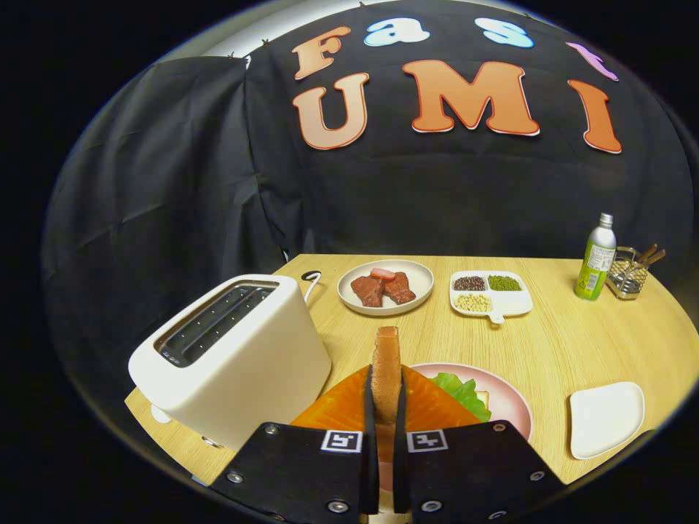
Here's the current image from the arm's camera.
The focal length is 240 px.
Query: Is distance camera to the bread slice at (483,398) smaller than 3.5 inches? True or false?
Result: false
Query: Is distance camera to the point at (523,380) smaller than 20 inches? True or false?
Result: true
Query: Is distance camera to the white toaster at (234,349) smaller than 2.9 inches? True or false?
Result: false
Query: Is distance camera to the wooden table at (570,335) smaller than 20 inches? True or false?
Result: true
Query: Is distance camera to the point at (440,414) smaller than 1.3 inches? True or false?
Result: false
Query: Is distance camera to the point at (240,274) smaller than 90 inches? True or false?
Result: true
